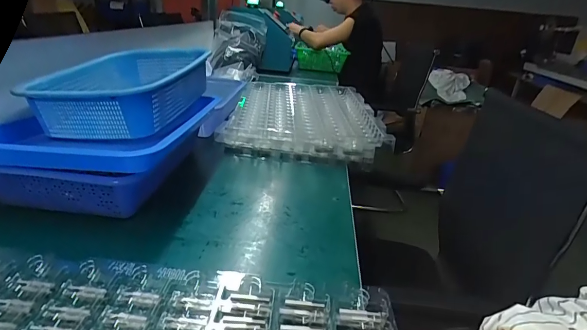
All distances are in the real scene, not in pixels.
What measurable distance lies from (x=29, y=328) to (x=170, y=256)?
0.527 ft

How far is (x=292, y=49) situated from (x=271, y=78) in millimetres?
336

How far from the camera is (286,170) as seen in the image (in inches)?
30.45

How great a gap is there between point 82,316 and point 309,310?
23.3 centimetres

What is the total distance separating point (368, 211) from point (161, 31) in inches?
57.83

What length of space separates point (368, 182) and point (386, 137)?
0.31 m

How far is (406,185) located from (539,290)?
23.21 inches

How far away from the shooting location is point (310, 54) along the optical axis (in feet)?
6.34

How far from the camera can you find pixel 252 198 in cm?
62.6

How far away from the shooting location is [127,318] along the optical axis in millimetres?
365

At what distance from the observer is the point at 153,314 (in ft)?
1.22

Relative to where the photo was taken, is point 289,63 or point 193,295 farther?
point 289,63

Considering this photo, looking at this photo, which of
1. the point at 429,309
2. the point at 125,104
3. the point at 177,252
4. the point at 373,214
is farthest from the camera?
the point at 373,214

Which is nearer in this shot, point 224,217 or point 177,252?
point 177,252

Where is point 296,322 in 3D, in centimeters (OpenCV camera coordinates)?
(0.3, 16.5, 38.1)

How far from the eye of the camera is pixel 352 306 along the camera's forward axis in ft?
1.32

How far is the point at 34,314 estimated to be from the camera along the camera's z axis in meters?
0.36

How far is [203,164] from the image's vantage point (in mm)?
825

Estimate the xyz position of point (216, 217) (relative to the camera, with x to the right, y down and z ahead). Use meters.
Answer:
(-0.121, 0.082, 0.566)

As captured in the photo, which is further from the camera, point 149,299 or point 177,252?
point 177,252

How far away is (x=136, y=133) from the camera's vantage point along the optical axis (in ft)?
1.83

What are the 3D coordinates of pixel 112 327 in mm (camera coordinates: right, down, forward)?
(-178, 160, 355)

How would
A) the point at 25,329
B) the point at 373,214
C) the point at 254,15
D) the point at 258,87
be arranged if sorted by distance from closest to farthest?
the point at 25,329
the point at 258,87
the point at 254,15
the point at 373,214
